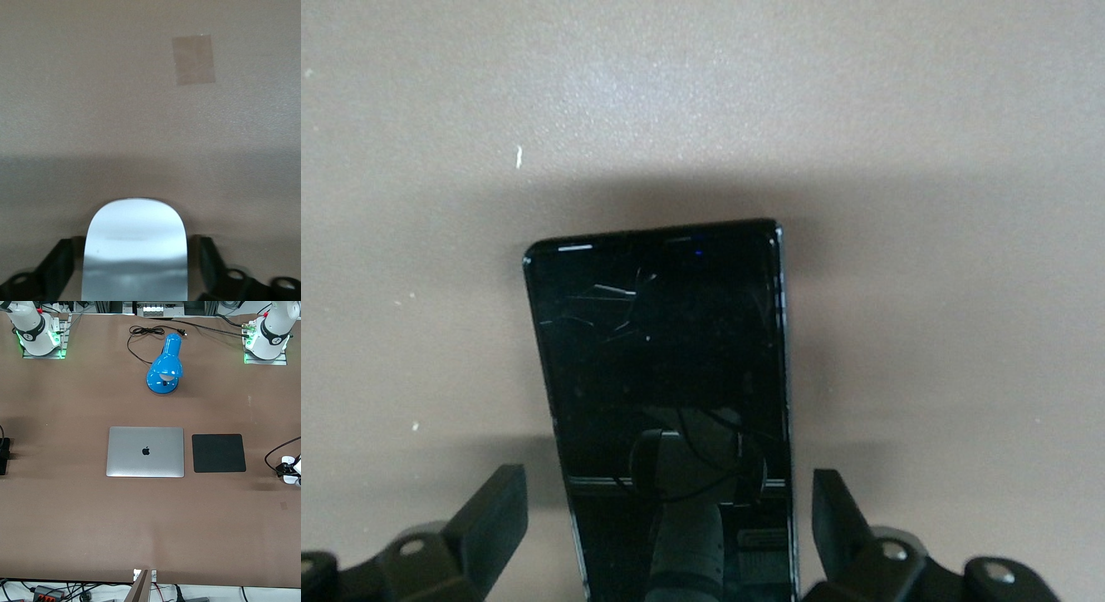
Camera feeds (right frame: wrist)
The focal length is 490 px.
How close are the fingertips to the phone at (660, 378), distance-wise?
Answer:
47 mm
